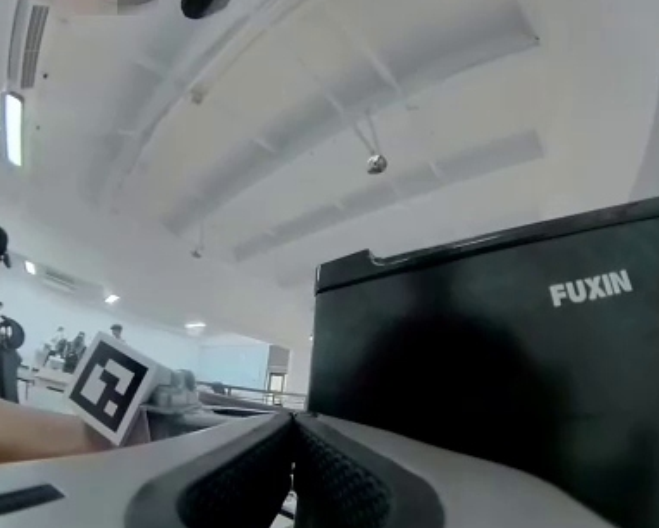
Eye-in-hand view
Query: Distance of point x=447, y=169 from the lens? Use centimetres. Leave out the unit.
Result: 325.0
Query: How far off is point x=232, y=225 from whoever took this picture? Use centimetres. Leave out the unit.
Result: 448.7
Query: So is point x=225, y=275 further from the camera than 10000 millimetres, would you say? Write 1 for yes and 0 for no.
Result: 0
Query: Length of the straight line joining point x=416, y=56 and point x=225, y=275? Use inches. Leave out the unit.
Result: 202.1
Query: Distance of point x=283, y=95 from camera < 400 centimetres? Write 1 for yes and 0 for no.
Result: 1
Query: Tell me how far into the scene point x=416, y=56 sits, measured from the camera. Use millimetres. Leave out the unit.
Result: 1999
